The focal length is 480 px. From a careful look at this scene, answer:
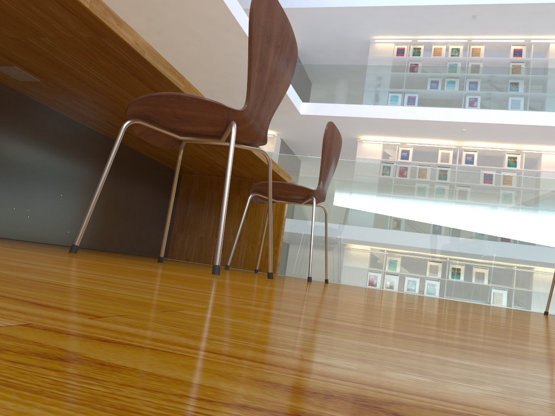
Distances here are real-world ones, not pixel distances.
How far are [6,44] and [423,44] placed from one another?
357 inches

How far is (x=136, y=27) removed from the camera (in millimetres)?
6434

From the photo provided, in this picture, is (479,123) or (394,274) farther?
(479,123)

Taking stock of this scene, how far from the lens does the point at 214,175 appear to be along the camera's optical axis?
3032 mm

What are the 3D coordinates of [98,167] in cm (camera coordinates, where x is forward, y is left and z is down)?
(233, 87, -20)

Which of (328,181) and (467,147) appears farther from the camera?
(467,147)

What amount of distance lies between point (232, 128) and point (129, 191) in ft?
5.39

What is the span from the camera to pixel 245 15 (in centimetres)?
608

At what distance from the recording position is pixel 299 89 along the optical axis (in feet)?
28.1

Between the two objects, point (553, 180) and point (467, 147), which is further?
point (467, 147)

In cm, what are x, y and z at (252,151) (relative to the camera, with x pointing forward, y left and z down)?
(226, 12, -26)

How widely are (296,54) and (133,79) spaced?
52 centimetres

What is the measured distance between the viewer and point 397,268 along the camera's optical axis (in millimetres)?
2850

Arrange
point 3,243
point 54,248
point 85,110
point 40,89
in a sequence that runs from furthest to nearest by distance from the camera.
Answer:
point 85,110, point 40,89, point 54,248, point 3,243

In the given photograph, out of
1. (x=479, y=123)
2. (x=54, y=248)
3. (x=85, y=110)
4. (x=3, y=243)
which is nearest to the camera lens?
(x=3, y=243)

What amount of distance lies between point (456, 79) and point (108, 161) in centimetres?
774

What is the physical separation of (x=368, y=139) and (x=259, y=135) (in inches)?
323

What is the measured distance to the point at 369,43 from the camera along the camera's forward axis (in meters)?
9.63

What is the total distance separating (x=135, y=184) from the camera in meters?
2.64

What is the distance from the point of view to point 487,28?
853cm

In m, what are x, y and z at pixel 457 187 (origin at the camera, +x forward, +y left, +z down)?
(2.86, -1.07, -0.12)

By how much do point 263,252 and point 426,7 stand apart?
6909 millimetres

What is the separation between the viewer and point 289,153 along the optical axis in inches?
424
